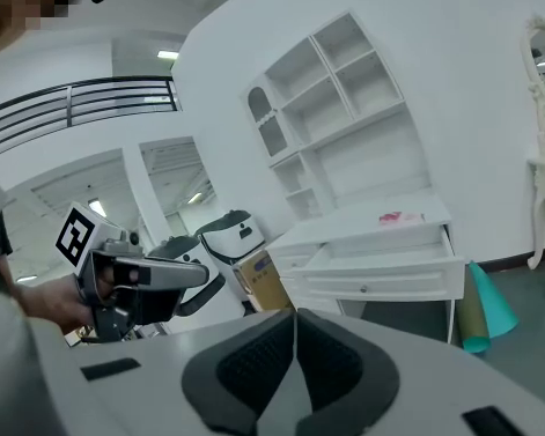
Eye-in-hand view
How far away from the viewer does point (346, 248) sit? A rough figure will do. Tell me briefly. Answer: It's 84 centimetres away.
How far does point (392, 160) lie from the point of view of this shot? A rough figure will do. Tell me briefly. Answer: 96 centimetres or so.
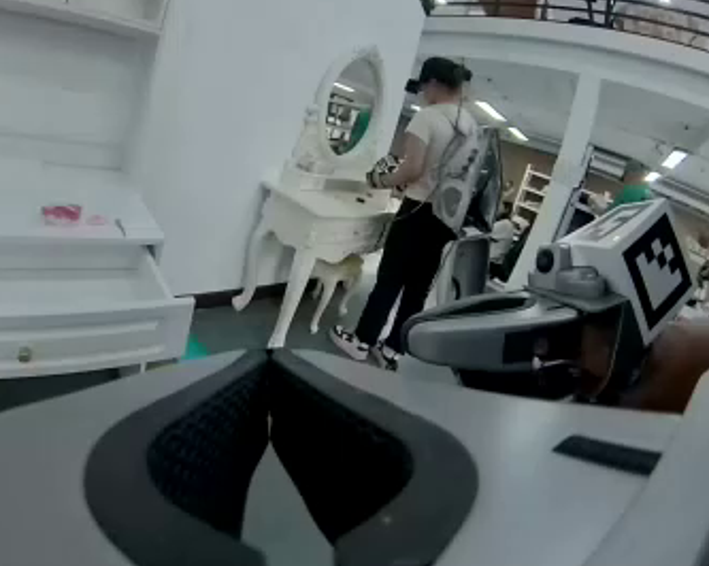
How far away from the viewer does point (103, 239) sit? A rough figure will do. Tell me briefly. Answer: It's 55 centimetres away.
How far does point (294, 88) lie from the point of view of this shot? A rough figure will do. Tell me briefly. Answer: 135 centimetres or so.
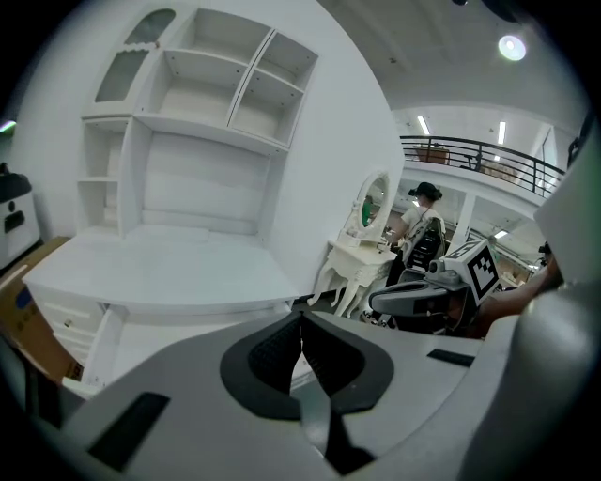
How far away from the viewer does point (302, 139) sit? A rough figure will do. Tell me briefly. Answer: It's 84 centimetres away.
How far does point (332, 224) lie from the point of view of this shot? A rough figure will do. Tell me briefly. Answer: 129 centimetres or so.
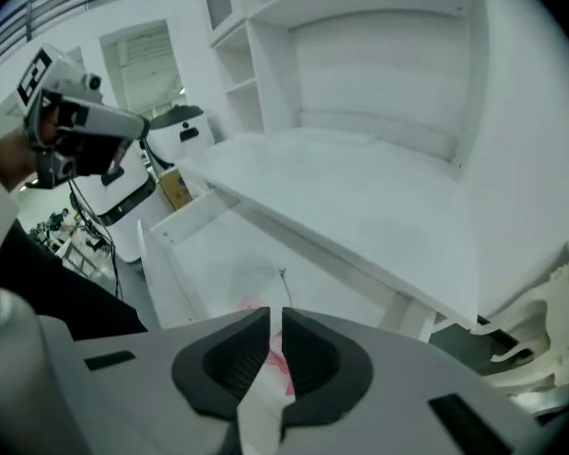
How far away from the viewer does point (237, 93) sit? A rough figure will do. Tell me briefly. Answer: It's 64 centimetres away.
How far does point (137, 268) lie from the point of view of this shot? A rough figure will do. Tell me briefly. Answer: 96 centimetres or so.
